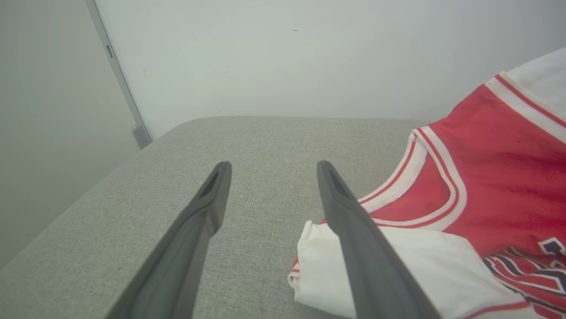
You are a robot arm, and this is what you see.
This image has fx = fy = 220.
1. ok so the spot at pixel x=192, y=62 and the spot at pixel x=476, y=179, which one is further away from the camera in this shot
spot at pixel x=192, y=62
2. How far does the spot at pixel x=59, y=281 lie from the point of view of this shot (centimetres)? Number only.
20.2
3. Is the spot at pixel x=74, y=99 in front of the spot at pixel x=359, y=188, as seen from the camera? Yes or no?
no
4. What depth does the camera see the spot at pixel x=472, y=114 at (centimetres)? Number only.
21.2
